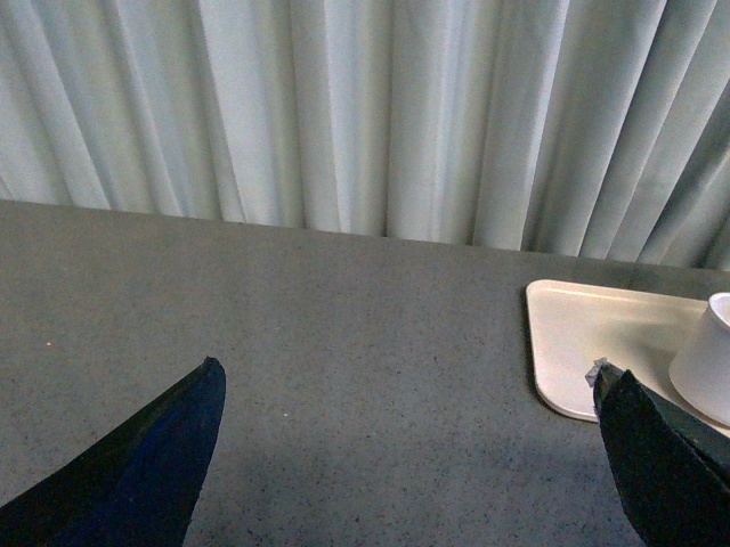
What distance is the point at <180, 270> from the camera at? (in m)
0.613 m

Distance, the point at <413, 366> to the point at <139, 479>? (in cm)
39.9 cm

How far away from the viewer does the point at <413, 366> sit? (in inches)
17.9 in

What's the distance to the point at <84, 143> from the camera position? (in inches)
27.5 in

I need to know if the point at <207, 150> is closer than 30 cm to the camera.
No

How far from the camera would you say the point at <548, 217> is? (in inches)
26.6 in

